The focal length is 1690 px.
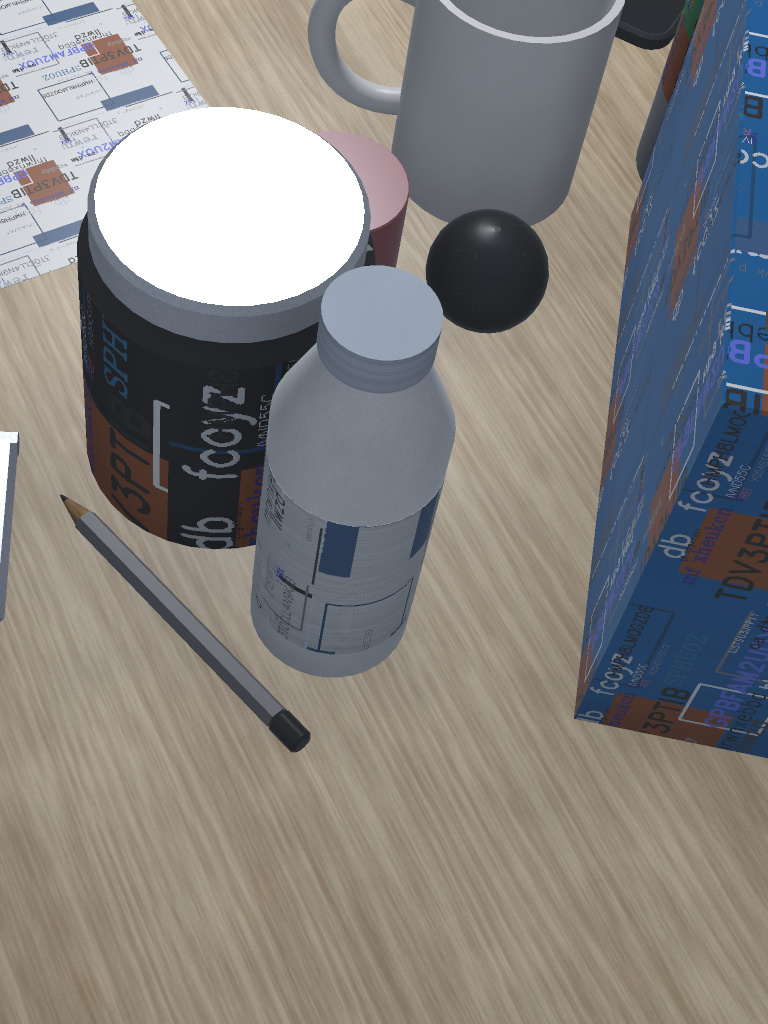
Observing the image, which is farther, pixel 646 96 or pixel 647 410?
pixel 646 96

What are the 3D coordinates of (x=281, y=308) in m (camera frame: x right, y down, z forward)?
(-0.027, -0.053, 0.443)

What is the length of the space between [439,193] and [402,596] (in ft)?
0.622

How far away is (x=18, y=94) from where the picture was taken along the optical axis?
63.6 centimetres

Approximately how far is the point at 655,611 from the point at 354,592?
0.274 ft

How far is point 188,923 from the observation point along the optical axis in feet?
1.538

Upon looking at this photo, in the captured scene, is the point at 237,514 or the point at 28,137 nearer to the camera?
the point at 237,514

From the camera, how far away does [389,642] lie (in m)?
0.513

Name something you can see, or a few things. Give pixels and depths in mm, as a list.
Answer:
- jar (205, 307): 440 mm
- pencil (190, 628): 511 mm

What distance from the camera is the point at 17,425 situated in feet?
1.816

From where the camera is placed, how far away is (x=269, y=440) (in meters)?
0.447

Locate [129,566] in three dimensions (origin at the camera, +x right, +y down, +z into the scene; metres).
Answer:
(-0.079, 0.017, 0.520)

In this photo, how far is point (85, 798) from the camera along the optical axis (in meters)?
0.485

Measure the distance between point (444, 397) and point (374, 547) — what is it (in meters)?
0.046

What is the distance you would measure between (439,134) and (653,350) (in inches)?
5.39

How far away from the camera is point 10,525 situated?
0.527m

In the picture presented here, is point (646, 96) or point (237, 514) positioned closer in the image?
point (237, 514)

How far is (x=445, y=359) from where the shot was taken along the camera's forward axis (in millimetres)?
590
